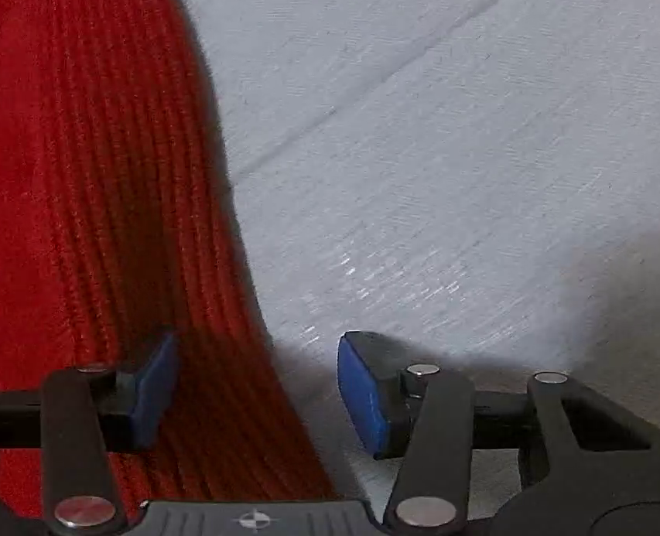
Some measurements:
Input: Which one is closer up, the surface at [571, 269] or the surface at [304, 202]?
Output: the surface at [571, 269]
Input: Now find how far the surface at [148, 203] is from the surface at [571, 269]. I need it in m.
Output: 0.125 m
Input: So how far away from us is the surface at [117, 271] in this picture, in m?
Output: 0.152 m
Input: How much extra depth does the surface at [148, 203] have over the surface at [596, 109], in m?
Output: 0.032 m
Input: Camera-to-surface at [385, 100] range, in m?
Output: 0.163 m
Input: The surface at [304, 202] to the surface at [385, 100], how far, in m?
Output: 0.038 m
Input: depth from camera for the surface at [456, 93]
I need it in m.
Output: 0.156 m
Input: How far is the surface at [456, 93] away from the surface at [596, 109], in m?
Output: 0.040 m
